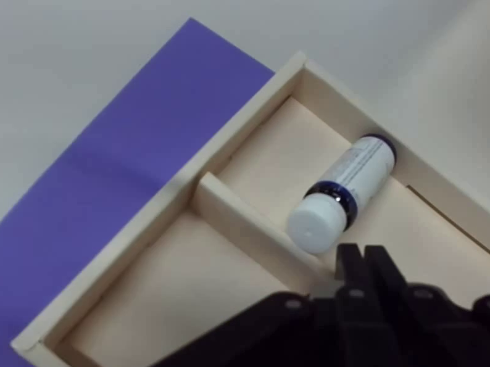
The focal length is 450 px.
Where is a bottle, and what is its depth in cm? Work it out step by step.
Location: (346, 187)
Endpoints: (323, 175), (361, 210)
Size in the image = √((361 - 323)² + (210 - 175)²) = 52 px
Physical size ≈ 2.2 cm
Depth = focal length · physical size / size in the image = 450 · 2.2 / 52 = 19.0 cm
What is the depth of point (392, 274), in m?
0.143
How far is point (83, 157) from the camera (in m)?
0.202
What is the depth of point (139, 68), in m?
0.227
